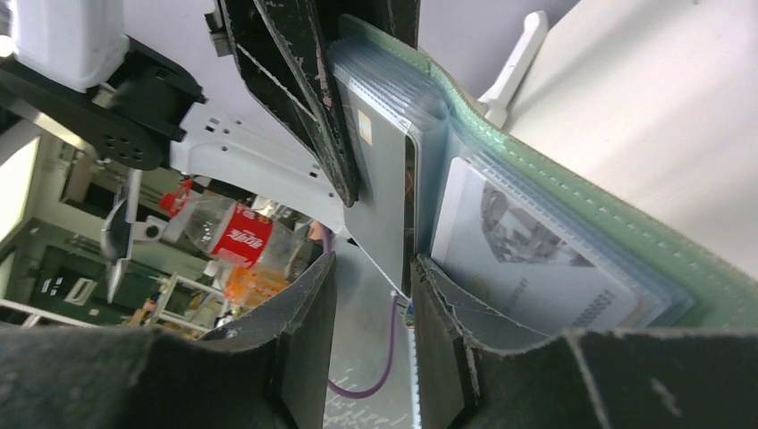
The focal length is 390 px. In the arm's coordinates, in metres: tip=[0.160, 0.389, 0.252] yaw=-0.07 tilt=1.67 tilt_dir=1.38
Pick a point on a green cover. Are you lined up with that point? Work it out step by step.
Green cover: at (722, 290)
Going straight down, the gripper lands at: (392, 269)
Gap right in the image ≈ 0.084 m
Gap up in the image ≈ -0.057 m
Image right, in the arm's axes = (cos(yaw), sin(yaw)) = (cos(-0.07), sin(-0.07)) = (0.998, -0.070)
Image up, in the arm's axes = (-sin(yaw), cos(yaw)) = (0.070, 0.998)
Move = gap right × image right + gap up × image up = 0.084 × (0.998, -0.070) + (-0.057) × (0.070, 0.998) = (0.080, -0.063) m
Target = tip + move = (0.160, 0.389) + (0.080, -0.063) = (0.240, 0.326) m
Distance to move = √(0.080² + (-0.063)²) = 0.102 m
Lined up (within 0.02 m)? 0.102 ≥ 0.02, so no
